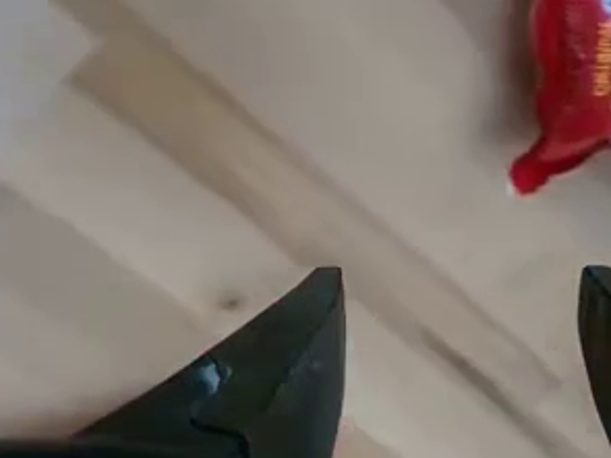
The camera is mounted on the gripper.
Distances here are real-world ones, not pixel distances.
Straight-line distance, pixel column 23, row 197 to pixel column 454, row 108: 11.7 cm.
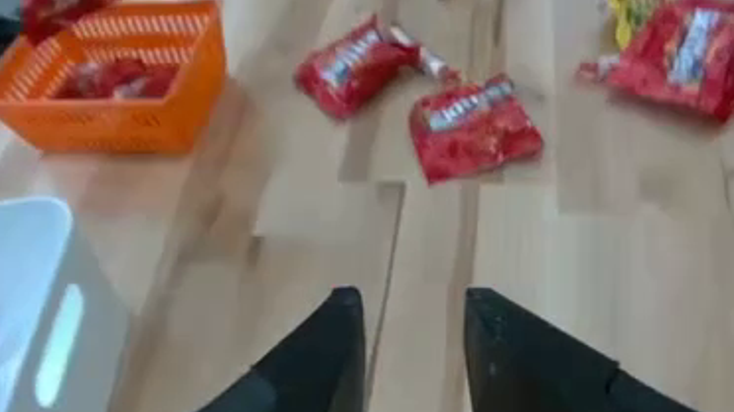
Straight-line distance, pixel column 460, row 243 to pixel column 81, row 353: 20.0 cm.
